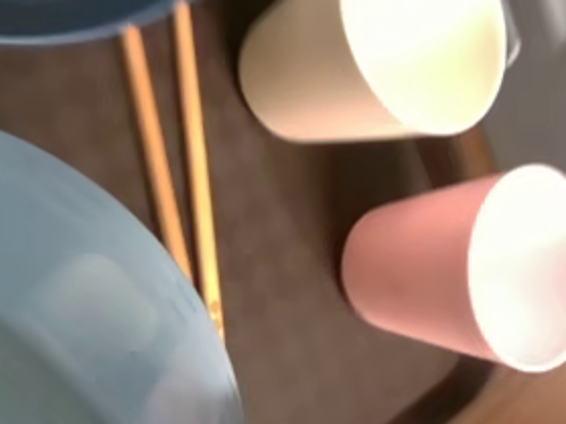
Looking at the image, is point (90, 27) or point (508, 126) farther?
point (508, 126)

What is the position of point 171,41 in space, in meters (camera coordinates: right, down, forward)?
(-0.045, -0.068, 0.263)

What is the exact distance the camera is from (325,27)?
21.4 centimetres

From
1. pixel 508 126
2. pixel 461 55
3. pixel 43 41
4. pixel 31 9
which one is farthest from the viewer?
pixel 508 126

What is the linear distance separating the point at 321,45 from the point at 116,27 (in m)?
0.066

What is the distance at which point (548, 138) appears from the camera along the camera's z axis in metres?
0.341

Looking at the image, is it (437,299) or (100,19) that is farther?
(437,299)

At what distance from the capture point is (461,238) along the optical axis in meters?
0.234

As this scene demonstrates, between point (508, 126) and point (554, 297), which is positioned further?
point (508, 126)

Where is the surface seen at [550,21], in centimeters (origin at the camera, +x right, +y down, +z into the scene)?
(12.2, -8.8, 31.5)

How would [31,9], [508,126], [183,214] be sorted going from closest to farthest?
1. [31,9]
2. [183,214]
3. [508,126]

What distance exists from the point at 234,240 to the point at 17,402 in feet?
0.532

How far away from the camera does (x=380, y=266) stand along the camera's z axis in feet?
0.909

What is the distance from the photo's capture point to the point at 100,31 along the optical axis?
0.190 meters

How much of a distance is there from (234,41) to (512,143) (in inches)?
6.42

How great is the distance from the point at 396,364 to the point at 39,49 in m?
0.214

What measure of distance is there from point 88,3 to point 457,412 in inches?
10.07

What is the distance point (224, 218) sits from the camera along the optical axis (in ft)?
0.893

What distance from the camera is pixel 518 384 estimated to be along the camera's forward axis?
376 millimetres

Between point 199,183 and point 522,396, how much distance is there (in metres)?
0.233

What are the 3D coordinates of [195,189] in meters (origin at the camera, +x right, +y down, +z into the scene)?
(-0.035, -0.009, 0.260)

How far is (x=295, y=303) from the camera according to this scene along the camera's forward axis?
29.0 centimetres

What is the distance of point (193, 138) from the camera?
261mm
